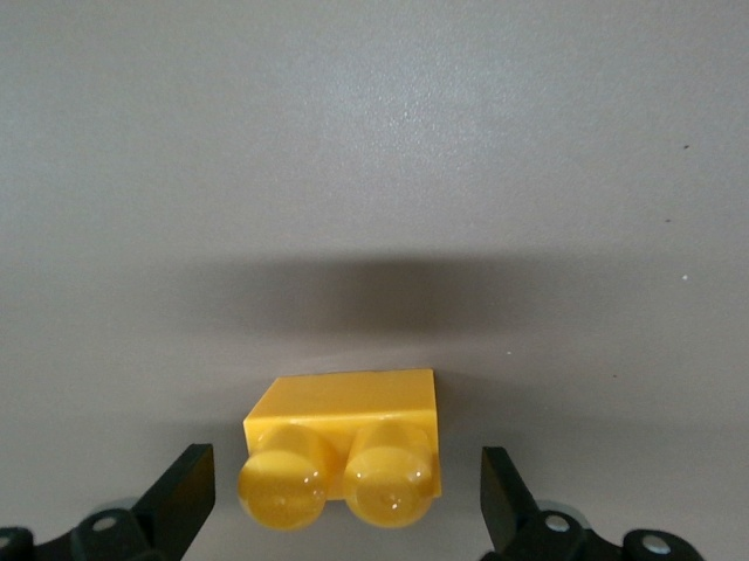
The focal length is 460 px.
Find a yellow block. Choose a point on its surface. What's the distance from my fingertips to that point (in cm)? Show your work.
Where the fingertips would meet: at (349, 456), depth ≈ 16.4 cm
Yellow block: at (346, 435), depth ≈ 14.2 cm
Forward = object depth − fingertip depth = 14.2 − 16.4 = -2.2 cm
Right of the fingertips ≈ 0.1 cm
Down from the fingertips ≈ -1.5 cm
Total distance = √(forward² + right² + down²) = √((-2.2)² + 0.1² + (-1.5)²) = 2.7 cm
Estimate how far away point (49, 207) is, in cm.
17.4
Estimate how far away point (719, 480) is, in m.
0.177
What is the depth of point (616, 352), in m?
0.170
